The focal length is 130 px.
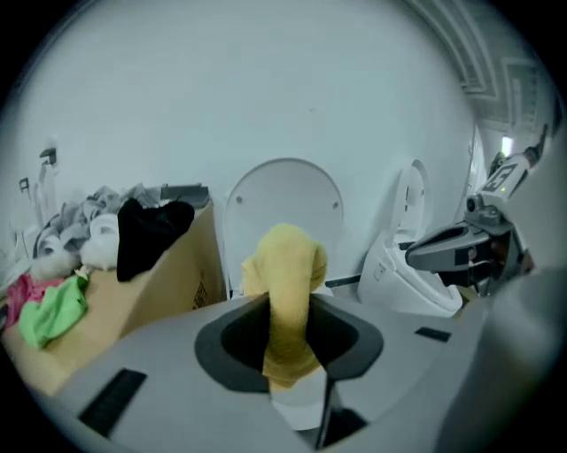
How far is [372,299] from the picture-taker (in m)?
0.706

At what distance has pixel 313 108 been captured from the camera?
430 mm

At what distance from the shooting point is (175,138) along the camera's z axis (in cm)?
37.7

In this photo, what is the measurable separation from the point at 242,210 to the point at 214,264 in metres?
0.347

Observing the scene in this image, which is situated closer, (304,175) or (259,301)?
(259,301)

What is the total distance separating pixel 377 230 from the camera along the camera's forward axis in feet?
2.573

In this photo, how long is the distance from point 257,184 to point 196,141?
0.363 m

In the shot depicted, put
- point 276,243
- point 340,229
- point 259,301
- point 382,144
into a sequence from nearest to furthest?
point 259,301 → point 276,243 → point 340,229 → point 382,144

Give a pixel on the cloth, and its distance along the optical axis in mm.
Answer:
[286, 301], 88 mm

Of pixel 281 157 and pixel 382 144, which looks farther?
pixel 382 144

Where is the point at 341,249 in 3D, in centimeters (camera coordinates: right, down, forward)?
(35.4, 14.1, 78.1)

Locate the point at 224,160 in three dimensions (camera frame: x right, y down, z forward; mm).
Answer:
(-231, -259, 462)

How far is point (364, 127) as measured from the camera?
1.618ft

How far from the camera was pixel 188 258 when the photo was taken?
0.298 meters

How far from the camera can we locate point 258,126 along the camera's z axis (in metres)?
0.432

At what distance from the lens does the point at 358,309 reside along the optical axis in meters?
0.070

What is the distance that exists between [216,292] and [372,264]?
0.873 m

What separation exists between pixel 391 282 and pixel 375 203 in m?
0.458
